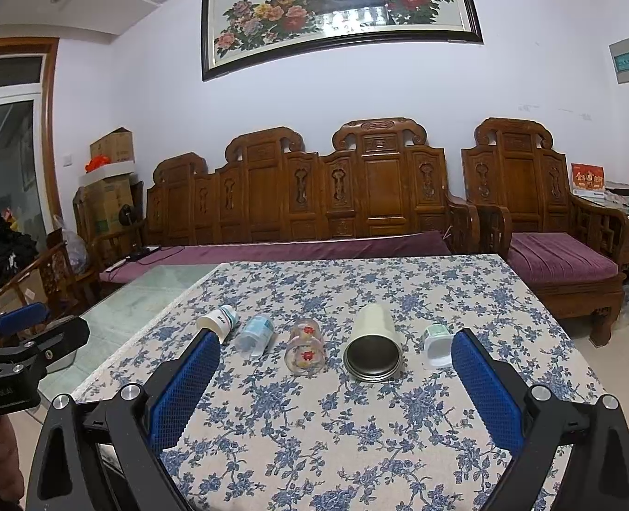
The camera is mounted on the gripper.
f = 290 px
<question>is the spot at 122,149 more distant from the lens than the spot at 381,176
Yes or no?</question>
<answer>yes</answer>
<question>How far is the spot at 522,332 to the spot at 487,56? Round it.</question>
<answer>160 cm</answer>
<question>Is it the spot at 487,56 or the spot at 190,320 that's farther from the camera?</question>
<answer>the spot at 487,56</answer>
<question>Check which of the spot at 111,344 and the spot at 106,141 is farther from the camera.</question>
<answer>the spot at 106,141</answer>
<question>Need depth of the spot at 522,332 from the camera. Round it.</question>
<answer>44 cm</answer>
